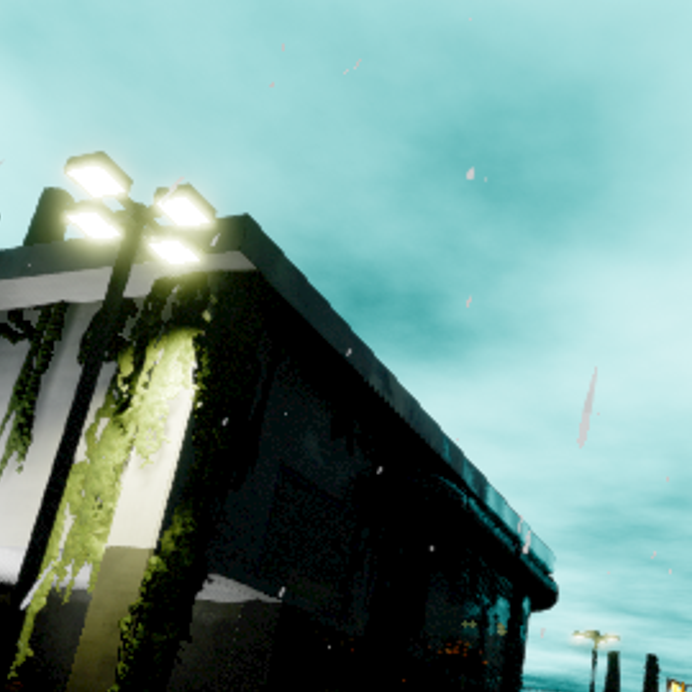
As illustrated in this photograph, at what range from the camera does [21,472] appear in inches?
612

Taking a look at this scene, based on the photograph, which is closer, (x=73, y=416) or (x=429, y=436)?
(x=73, y=416)

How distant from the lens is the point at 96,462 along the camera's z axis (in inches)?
571

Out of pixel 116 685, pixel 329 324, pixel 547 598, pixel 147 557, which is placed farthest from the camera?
pixel 547 598

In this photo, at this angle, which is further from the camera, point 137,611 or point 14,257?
point 14,257

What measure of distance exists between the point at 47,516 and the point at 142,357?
181 inches

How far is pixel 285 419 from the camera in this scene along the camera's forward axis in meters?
17.1

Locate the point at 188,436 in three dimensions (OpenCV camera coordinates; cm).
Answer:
(-255, 158, 1361)

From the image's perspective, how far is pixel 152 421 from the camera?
1367cm

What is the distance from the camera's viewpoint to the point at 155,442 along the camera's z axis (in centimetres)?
1348

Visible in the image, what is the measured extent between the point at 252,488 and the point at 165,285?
160 inches

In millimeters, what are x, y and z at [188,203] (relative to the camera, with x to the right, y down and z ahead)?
(-2282, -1980, 12826)

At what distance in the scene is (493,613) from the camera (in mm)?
27727

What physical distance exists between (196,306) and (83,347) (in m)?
3.05

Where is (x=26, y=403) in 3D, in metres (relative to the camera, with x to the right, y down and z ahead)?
(-6.03, 1.23, 16.19)

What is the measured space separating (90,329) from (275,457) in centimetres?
426

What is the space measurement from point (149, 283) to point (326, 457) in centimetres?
546

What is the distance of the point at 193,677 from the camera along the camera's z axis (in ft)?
53.7

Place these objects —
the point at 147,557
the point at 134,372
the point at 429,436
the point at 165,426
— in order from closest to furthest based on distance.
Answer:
the point at 147,557, the point at 165,426, the point at 134,372, the point at 429,436

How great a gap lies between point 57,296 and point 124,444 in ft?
13.4

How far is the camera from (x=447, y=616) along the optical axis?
24338 mm

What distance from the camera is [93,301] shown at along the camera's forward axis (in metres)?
16.9

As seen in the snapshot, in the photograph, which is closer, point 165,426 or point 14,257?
point 165,426
